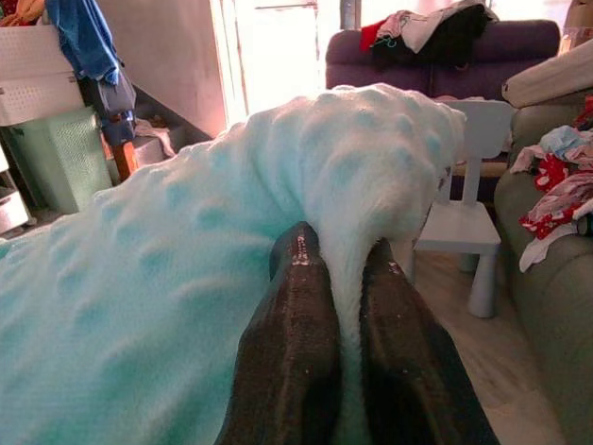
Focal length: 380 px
Which is at a greater distance from the camera, pixel (x=92, y=206) or pixel (x=205, y=366)? Return JSON.
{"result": "pixel (x=92, y=206)"}
what is distance of pixel (x=576, y=124) to the camera
Report lengths in mm. Return JSON.
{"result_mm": 1219}
I want to know how far pixel (x=66, y=379) is from the camera. Report lengths in mm. Return JSON.
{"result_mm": 90}
